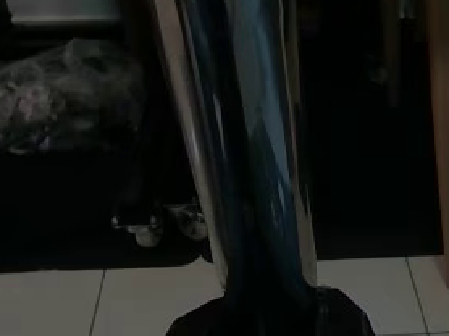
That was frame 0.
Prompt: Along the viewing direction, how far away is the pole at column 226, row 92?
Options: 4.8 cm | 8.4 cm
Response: 8.4 cm

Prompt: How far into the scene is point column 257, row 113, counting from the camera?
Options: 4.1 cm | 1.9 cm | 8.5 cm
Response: 8.5 cm

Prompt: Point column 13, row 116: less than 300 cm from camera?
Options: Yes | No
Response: Yes

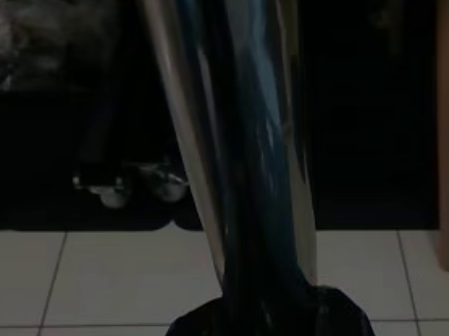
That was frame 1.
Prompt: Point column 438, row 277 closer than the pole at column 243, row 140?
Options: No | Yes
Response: No

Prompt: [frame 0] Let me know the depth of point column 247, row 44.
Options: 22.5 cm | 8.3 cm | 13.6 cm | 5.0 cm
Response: 8.3 cm

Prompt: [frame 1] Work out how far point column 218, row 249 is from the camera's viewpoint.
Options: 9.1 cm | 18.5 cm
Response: 9.1 cm

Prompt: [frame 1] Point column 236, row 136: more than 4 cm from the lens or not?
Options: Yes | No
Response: Yes

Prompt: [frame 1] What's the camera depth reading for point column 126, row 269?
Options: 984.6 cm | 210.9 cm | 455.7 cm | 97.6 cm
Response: 97.6 cm

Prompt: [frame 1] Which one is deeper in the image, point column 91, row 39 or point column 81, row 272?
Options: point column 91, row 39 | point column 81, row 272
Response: point column 91, row 39

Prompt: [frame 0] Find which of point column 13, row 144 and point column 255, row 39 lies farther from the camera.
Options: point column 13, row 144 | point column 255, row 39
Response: point column 13, row 144

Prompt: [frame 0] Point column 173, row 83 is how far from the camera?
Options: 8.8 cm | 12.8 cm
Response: 8.8 cm

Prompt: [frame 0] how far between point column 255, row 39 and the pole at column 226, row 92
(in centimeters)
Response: 0.7 cm

